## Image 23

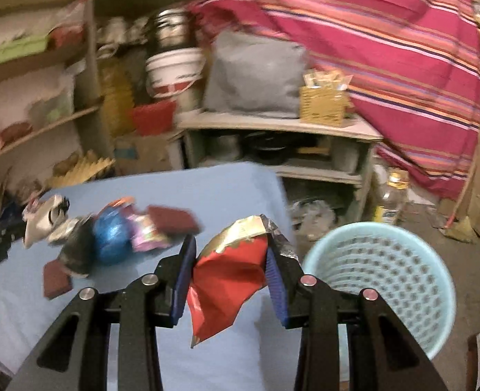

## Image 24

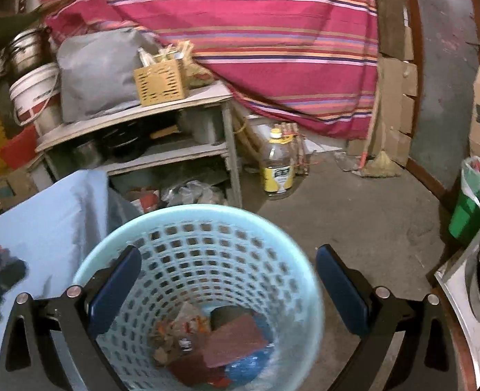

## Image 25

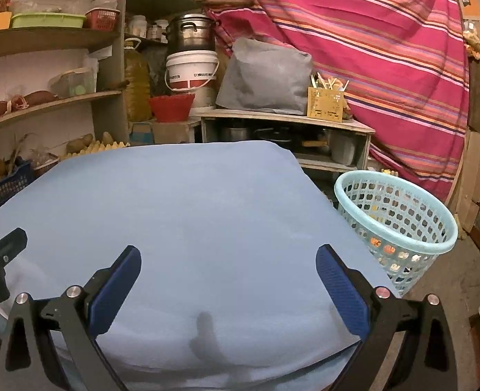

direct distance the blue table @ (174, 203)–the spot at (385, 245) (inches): 11.9
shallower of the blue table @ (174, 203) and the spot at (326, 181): blue table @ (174, 203)
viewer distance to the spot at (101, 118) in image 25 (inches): 34.7
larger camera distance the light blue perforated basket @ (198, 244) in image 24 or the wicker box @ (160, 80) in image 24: wicker box
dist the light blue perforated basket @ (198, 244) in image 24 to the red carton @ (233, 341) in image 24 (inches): 5.8
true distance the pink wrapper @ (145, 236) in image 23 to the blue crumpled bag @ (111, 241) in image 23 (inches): 2.1
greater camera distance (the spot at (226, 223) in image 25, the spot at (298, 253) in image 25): spot at (226, 223) in image 25
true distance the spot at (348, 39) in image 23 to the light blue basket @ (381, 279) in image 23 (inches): 38.8
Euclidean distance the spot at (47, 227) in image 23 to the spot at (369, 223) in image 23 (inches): 18.0
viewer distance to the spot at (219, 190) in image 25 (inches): 13.7
